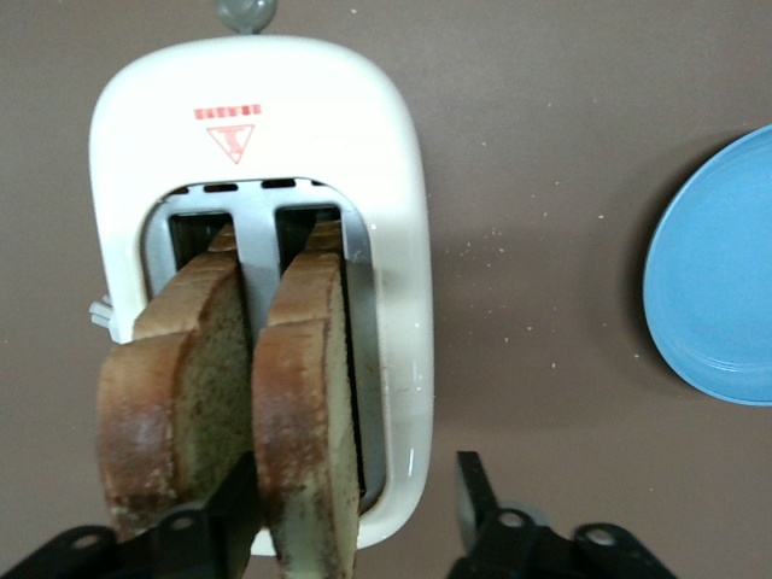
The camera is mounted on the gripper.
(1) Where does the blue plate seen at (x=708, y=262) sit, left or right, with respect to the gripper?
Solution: right
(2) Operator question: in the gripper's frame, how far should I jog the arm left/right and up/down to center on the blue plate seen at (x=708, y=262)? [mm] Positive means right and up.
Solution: 235, 70
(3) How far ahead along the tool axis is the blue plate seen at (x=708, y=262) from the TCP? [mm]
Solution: 169
